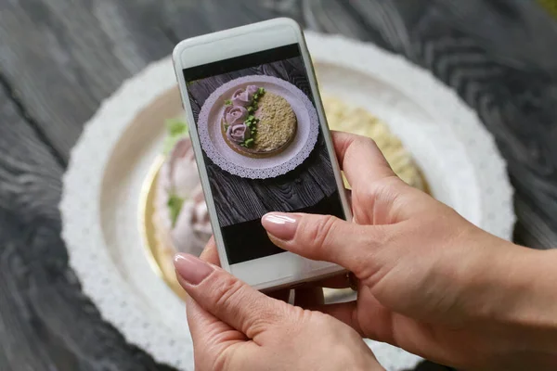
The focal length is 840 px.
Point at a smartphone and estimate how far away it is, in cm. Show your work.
Pixel: (258, 145)
Edges: (239, 28), (282, 286)
Apparent span = sqrt((282 - 239)**2 + (286 - 28)**2) = 262 px
Real span ~ 13.5 cm
Depth = focal length * real span / apparent span = 840 * 13.5 / 262 = 43.3 cm
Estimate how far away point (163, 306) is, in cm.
54.7
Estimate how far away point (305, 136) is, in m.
0.435
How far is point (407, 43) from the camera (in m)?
0.633
